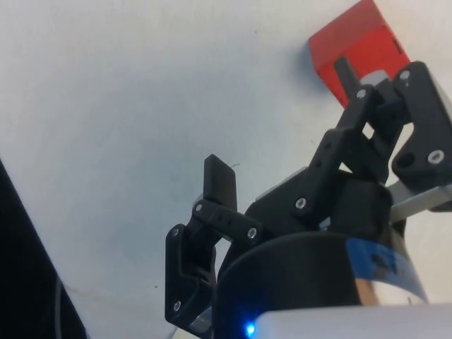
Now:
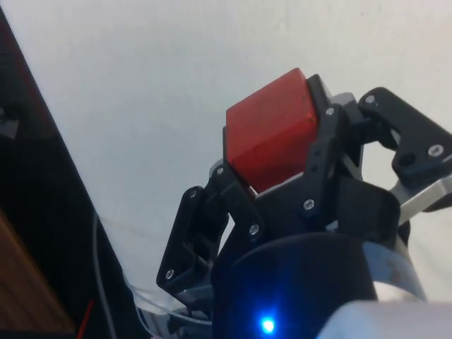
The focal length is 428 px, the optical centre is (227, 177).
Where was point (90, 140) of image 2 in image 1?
[38, 158]
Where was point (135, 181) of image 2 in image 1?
[103, 215]
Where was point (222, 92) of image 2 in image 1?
[231, 92]
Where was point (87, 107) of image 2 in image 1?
[33, 110]
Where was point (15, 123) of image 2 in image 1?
out of view
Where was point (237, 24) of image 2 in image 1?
out of view
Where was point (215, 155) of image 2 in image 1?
hidden
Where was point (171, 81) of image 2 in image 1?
[157, 73]
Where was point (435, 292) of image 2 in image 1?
out of view
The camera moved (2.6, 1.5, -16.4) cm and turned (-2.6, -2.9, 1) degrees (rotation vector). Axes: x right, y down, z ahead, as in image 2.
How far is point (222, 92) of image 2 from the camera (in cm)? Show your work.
Same point in image 1: (231, 92)
Lens distortion: small
With the camera's turn undone = (231, 92) rotated by (2.6, 2.9, -1) degrees = (251, 71)
Disparity in x = 251 - 222 = 29 px
Pixels from centre = 251 - 227 = 24 px
Depth = (focal length × move right - pixels from centre × move ahead) / disparity = (428 × 2.6 - 24 × (-16.4)) / 29 = (1112.8 - (-393.6)) / 29 = 1506.4 / 29 = 51.9 cm
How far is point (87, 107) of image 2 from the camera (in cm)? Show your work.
Same point in image 1: (33, 110)
Lens distortion: small
With the camera's turn undone = (33, 110) rotated by (2.6, 2.9, -1) degrees = (56, 95)
Disparity in x = 56 - 87 = -31 px
Pixels from centre = 56 - 227 = -171 px
Depth = (focal length × move right - pixels from centre × move ahead) / disparity = (428 × 2.6 - (-171) × (-16.4)) / (-31) = (1112.8 - 2804.4) / (-31) = -1691.6 / (-31) = 54.6 cm
